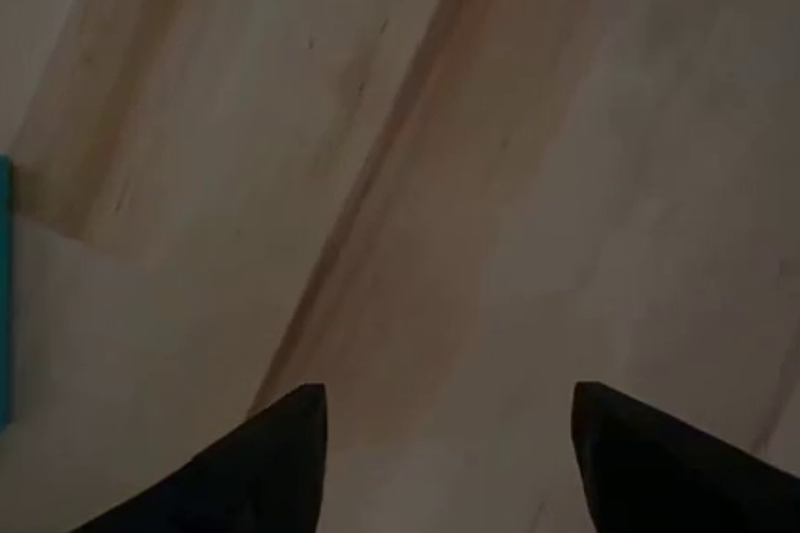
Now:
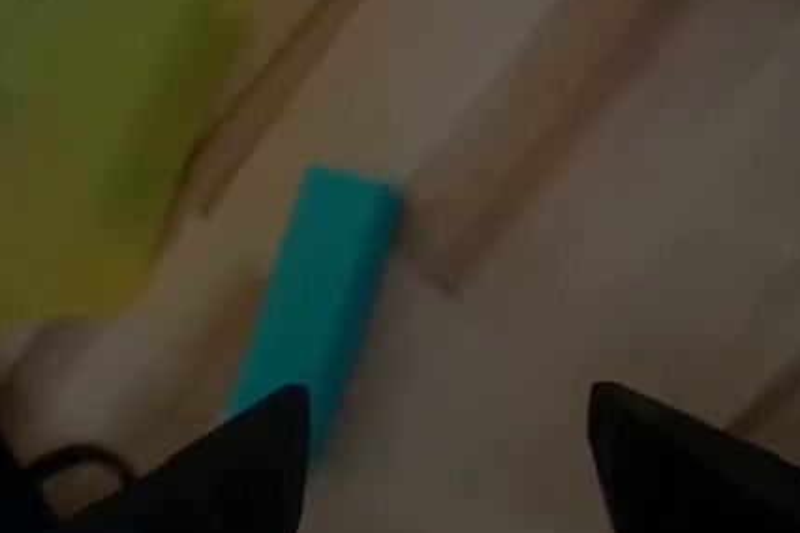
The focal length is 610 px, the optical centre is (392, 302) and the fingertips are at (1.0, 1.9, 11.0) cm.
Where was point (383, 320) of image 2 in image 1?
[27, 276]
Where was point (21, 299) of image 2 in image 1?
out of view
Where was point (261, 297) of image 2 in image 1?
out of view
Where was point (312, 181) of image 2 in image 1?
out of view
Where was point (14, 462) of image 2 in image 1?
out of view
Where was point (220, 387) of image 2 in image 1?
out of view
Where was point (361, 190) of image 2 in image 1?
out of view
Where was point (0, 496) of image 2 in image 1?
out of view
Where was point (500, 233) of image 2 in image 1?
[107, 170]
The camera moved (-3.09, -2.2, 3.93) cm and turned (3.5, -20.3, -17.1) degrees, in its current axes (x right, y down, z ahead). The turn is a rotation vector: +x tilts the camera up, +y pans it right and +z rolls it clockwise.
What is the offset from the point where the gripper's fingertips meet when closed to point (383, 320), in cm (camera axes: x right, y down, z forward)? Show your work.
Match in image 1: (27, 276)
Lens distortion: small
Corrected for the turn = (27, 276) rotated by (-3.5, 20.3, 17.1) degrees = (291, 251)
Parallax in x = 291 − 383 = -92 px
Pixels from centre = 291 − 392 = -101 px
Depth = (focal length × move right − pixels from centre × move ahead) / parallax = (610 × (-3.09) − (-101) × 3.93) / (-92) = (-1884.9 − (-396.93)) / (-92) = -1487.97 / (-92) = 16.2 cm
Right of the camera = (x − centre x) × depth / focal length = (383 − 392) × 16.2 / 610 = -0.2 cm
Down from the camera = (y − centre y) × depth / focal length = (320 − 302) × 16.2 / 610 = 0.5 cm
Offset = (right, down, depth) − fingertips = (-0.2, 0.5, 16.2) − (1.0, 1.9, 11.0) = (-1.2, -1.4, 5.2) cm
Between the fingers? no
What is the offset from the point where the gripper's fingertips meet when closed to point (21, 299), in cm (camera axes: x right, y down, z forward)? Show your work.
Match in image 1: out of view, so can't triangulate
Depth by eye ≈ 15.0 cm
Right of the camera = (x − centre x) × depth / focal length = (21 − 392) × 15.0 / 610 = -9.1 cm
Down from the camera = (y − centre y) × depth / focal length = (299 − 302) × 15.0 / 610 = -0.1 cm
Offset = (right, down, depth) − fingertips = (-9.1, -0.1, 15.0) − (1.0, 1.9, 11.0) = (-10.1, -2.0, 4.0) cm
Between the fingers? no
